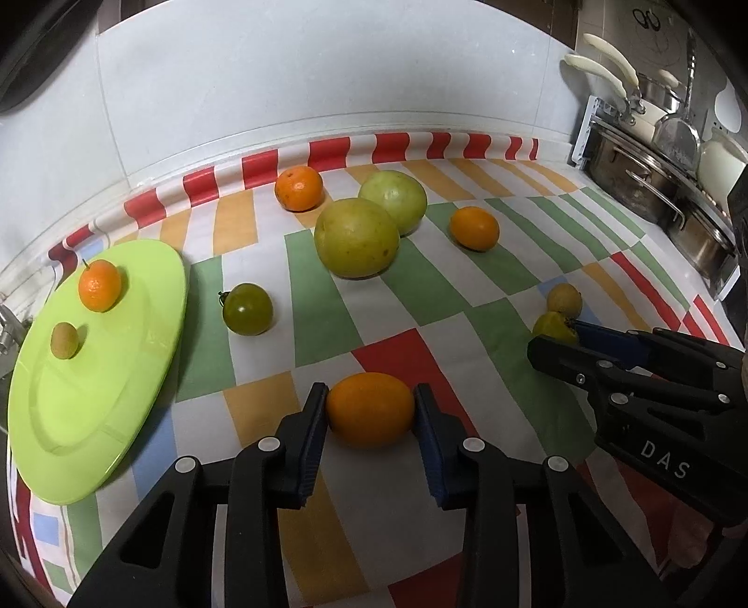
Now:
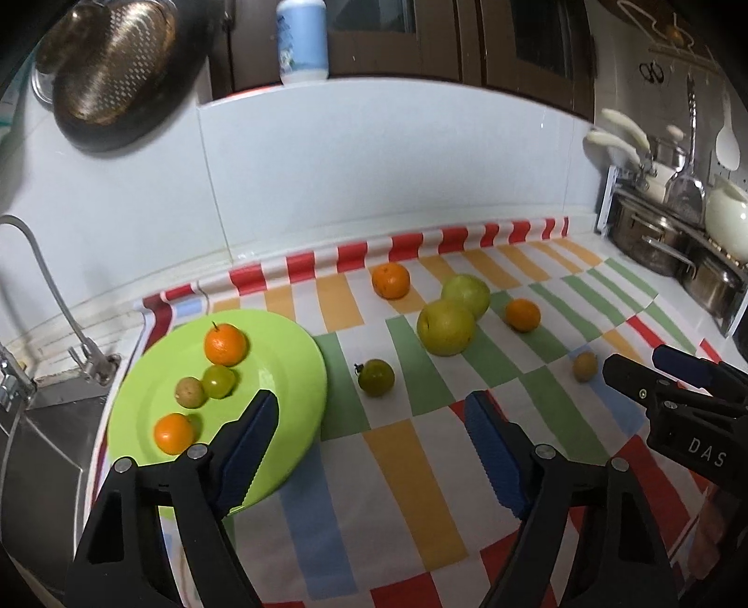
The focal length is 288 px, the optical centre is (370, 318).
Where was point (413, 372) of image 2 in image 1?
[307, 303]
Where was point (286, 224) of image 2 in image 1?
[185, 139]
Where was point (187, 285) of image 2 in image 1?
[86, 226]
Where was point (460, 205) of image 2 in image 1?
[401, 109]
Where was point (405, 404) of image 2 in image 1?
[288, 349]
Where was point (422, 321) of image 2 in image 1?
[319, 228]
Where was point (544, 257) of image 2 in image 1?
[507, 175]
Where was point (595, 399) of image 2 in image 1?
hidden
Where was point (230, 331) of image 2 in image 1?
[102, 269]
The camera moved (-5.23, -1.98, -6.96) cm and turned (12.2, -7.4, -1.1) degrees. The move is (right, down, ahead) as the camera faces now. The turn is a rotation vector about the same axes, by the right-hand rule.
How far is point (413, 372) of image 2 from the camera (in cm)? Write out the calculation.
Same point in image 1: (307, 303)
Lens distortion: small
Without the rotation = (307, 303) rotated by (-12.2, 7.4, 1.1) degrees = (344, 364)
Parallax in x = 344 - 413 = -69 px
Pixels from centre = 344 - 370 = -26 px
Depth = (focal length * move right - pixels from centre * move ahead) / parallax = (288 * (-5.23) - (-26) * (-6.96)) / (-69) = (-1506.24 - 180.96) / (-69) = -1687.2 / (-69) = 24.5 cm
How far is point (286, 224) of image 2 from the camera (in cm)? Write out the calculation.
Same point in image 1: (185, 139)
Lens distortion: too large to triangulate
Estimated depth: about 33.4 cm
